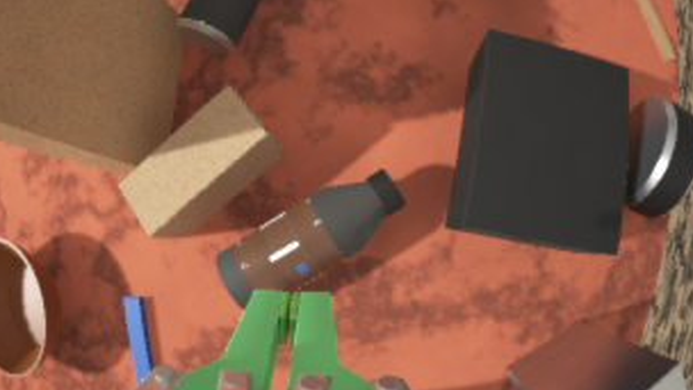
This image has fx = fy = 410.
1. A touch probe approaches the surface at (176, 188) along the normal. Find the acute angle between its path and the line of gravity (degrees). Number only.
0
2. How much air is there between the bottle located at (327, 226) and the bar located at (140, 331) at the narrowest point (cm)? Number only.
9.0
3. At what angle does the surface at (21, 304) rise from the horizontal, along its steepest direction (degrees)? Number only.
1
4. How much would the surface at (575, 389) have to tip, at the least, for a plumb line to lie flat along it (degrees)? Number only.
0
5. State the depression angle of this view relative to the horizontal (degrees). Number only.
83
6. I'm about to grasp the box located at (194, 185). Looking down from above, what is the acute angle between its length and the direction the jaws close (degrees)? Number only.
40
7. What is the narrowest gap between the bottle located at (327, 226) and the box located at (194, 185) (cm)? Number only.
3.1
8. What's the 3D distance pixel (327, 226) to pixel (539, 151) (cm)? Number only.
13.5
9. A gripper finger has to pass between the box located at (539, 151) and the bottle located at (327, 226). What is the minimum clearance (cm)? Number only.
3.2
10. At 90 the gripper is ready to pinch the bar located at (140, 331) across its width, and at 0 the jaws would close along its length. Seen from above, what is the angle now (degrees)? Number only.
82
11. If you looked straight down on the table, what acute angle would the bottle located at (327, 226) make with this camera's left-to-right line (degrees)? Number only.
32
